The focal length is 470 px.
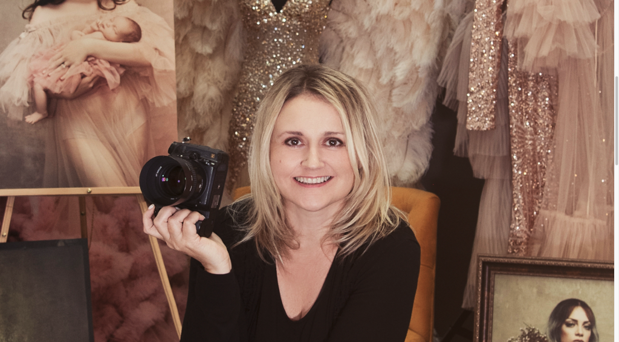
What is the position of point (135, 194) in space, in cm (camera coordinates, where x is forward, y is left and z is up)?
(146, 55, -7)

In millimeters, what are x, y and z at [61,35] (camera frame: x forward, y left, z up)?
(1356, 719, 394)

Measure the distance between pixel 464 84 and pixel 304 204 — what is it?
748 millimetres

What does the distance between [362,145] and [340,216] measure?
0.19 meters

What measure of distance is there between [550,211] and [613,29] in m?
0.51

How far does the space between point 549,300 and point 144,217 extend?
1.04 m

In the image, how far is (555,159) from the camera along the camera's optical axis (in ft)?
4.39

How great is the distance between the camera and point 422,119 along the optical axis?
1655 millimetres

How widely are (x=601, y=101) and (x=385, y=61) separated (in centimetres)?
70

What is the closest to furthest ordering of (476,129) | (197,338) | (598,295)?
(197,338) → (598,295) → (476,129)

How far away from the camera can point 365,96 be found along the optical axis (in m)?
1.07

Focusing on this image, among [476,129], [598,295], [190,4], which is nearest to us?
[598,295]

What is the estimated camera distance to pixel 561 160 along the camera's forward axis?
1.33 m

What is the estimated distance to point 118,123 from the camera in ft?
4.70

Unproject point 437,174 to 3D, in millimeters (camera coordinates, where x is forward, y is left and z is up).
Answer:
(1878, -514, -16)

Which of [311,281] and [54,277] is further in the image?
[54,277]

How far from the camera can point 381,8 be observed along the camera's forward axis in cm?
164

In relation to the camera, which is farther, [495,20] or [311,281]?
[495,20]

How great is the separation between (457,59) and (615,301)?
0.84m

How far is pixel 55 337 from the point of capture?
4.23ft

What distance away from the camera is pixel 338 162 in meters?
1.03

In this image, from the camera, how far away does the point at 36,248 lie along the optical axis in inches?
51.5

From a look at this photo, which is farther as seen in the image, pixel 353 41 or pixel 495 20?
pixel 353 41
